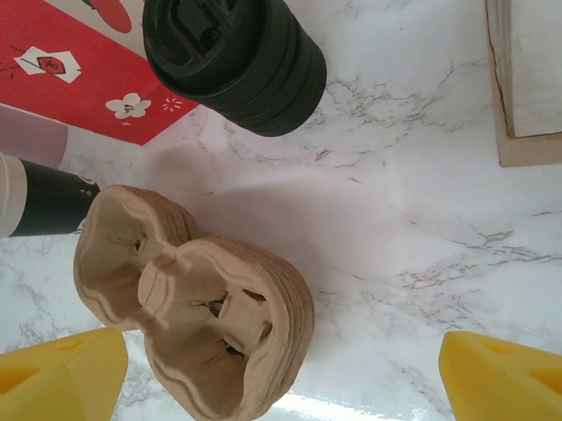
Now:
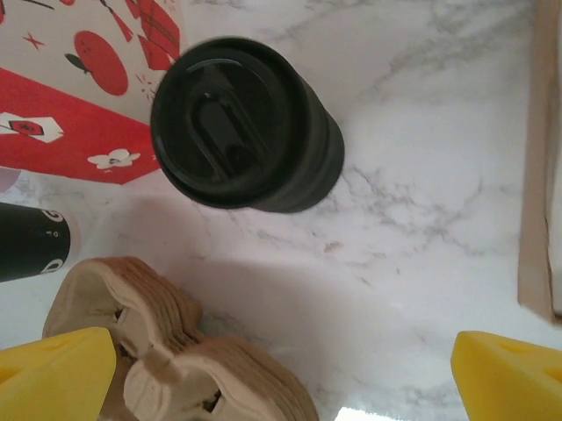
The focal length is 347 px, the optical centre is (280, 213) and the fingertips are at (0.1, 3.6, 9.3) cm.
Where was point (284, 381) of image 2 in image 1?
[275, 262]
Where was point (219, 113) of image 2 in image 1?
[193, 7]
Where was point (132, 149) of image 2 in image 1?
[142, 93]
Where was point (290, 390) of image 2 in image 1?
[280, 267]
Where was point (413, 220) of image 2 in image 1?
[393, 113]
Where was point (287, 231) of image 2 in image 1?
[282, 151]
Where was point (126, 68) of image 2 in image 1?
[127, 11]
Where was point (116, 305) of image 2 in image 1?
[135, 237]
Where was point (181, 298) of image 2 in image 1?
[187, 214]
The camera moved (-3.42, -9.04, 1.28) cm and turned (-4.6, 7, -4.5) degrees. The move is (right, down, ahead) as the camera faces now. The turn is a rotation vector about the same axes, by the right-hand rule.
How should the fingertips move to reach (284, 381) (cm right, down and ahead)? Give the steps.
In image 1: (275, 262)
Lens distortion: small
Without the rotation = (275, 262) rotated by (4.6, -7, 4.5) degrees = (230, 232)
Disparity in y = 232 - 381 = -149 px
Pixels from centre = 232 - 213 = 19 px
Depth = (focal length · move down - pixels from centre · move ahead) / disparity = (347 · (-9.04) - 19 · 1.28) / (-149) = (-3136.88 - 24.32) / (-149) = -3161.2 / (-149) = 21.2 cm
Right of the camera = (x - centre x) · depth / focal length = (284 - 280) · 21.2 / 347 = 0.2 cm
Down from the camera = (y - centre y) · depth / focal length = (381 - 213) · 21.2 / 347 = 10.3 cm
From the fingertips = (right, down, depth) - fingertips = (0.2, 10.3, 21.2) - (0.1, 3.6, 9.3) = (0.1, 6.7, 11.9) cm
Between the fingers? no
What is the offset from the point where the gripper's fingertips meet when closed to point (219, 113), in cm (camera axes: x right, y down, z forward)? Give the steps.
In image 1: (193, 7)
Lens distortion: small
Without the rotation = (193, 7) rotated by (4.6, -7, 4.5) degrees = (159, -50)
Disparity in y = -50 - 113 = -163 px
Pixels from centre = -50 - 213 = -263 px
Depth = (focal length · move down - pixels from centre · move ahead) / disparity = (347 · (-9.04) - (-263) · 1.28) / (-163) = (-3136.88 - (-336.64)) / (-163) = -2800.24 / (-163) = 17.2 cm
Right of the camera = (x - centre x) · depth / focal length = (219 - 280) · 17.2 / 347 = -3.0 cm
Down from the camera = (y - centre y) · depth / focal length = (113 - 213) · 17.2 / 347 = -5.0 cm
From the fingertips = (right, down, depth) - fingertips = (-3.0, -5.0, 17.2) - (0.1, 3.6, 9.3) = (-3.1, -8.6, 7.9) cm
Between the fingers? no
